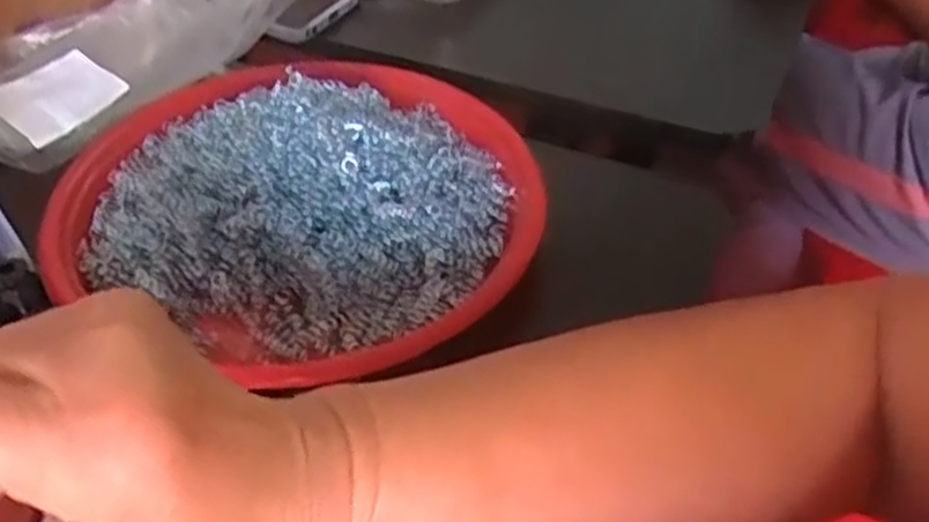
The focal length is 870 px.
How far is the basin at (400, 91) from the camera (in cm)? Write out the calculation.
Opposite edges: (41, 225), (546, 225)
Actual size ≈ 24.9 cm
Size in the image = 546 - 41 = 505 px
Distance = focal length * actual size / size in the image = 870 * 24.9 / 505 = 42.9 cm
